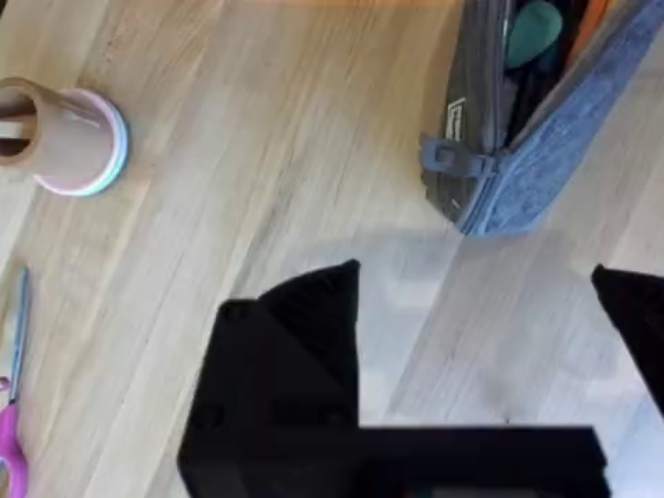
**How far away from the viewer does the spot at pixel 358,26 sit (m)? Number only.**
0.358

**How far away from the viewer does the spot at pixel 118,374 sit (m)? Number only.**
0.394

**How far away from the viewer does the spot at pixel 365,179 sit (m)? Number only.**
0.354

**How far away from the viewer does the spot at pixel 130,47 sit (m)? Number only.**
0.398

